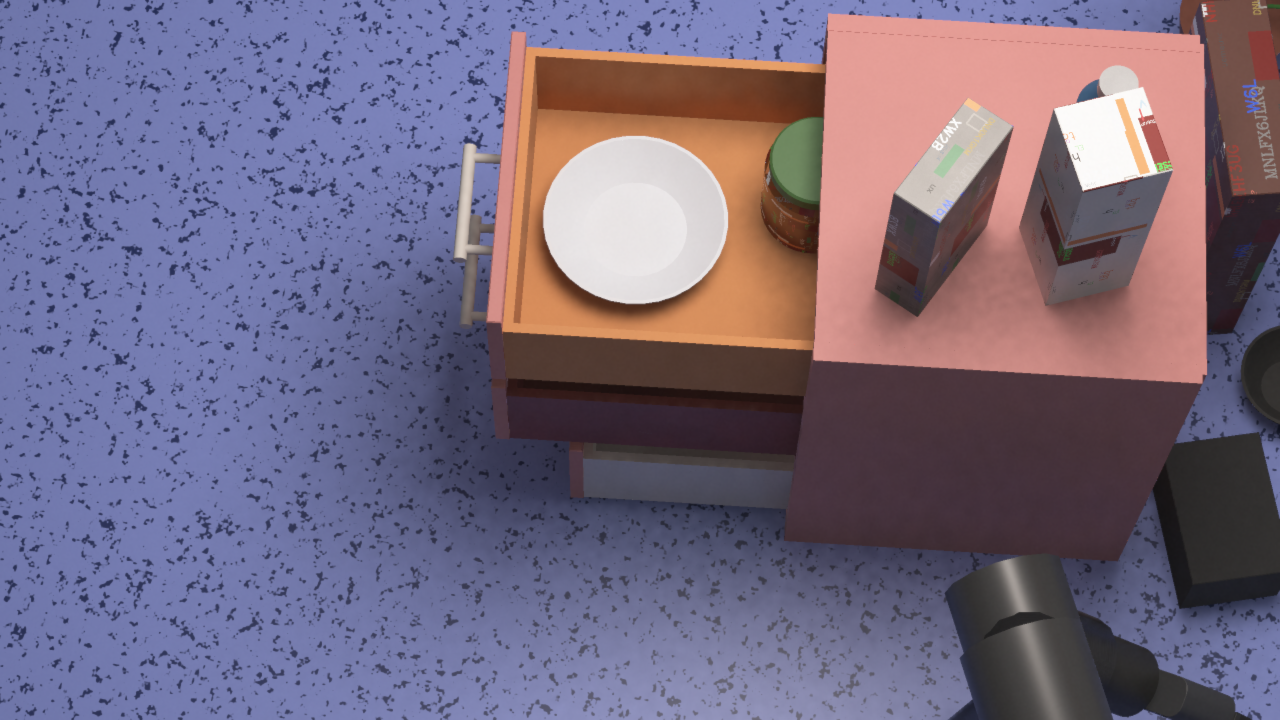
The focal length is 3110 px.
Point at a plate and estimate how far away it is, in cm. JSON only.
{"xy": [635, 219], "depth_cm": 261.0}
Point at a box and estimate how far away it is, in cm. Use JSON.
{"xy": [1094, 195], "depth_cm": 225.7}
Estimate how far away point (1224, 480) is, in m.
2.77
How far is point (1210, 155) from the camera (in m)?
2.68
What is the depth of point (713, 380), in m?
2.54
